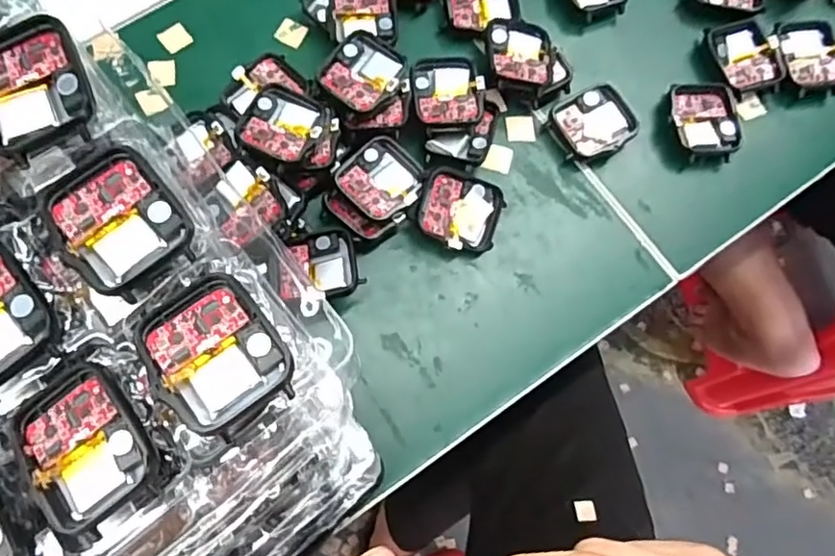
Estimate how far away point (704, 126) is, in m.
0.34
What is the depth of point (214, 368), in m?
0.18
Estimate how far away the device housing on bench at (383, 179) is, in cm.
31.5
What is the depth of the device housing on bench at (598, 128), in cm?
33.9
